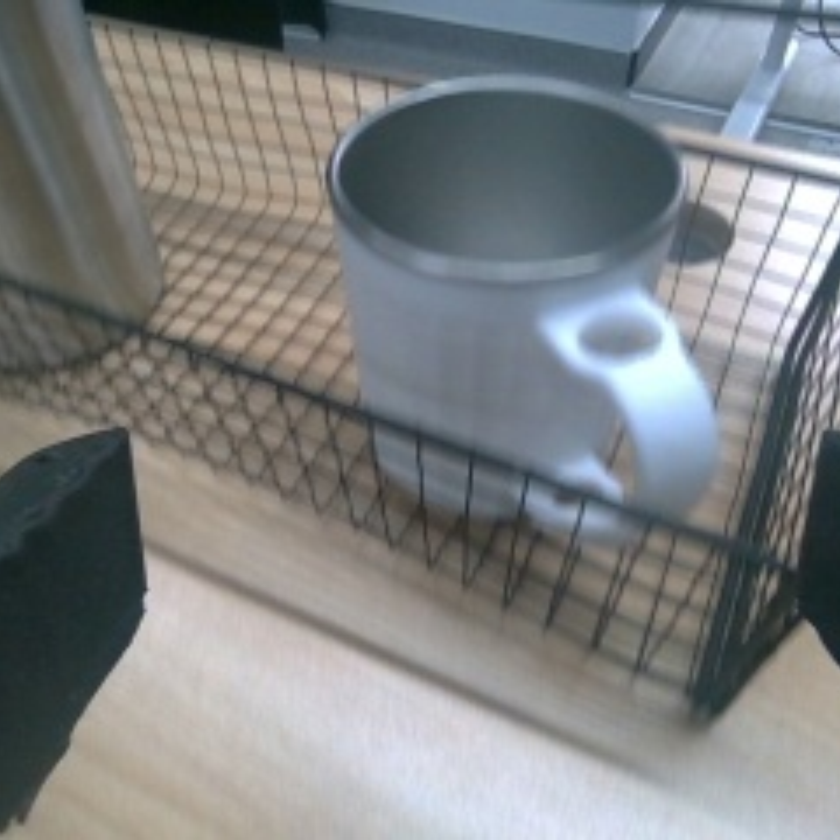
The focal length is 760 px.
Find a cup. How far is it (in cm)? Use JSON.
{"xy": [509, 183], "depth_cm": 23.2}
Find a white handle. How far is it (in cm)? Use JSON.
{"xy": [617, 341], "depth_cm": 16.8}
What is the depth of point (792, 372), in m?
0.272
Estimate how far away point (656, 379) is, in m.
0.155
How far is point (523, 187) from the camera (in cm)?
23.2
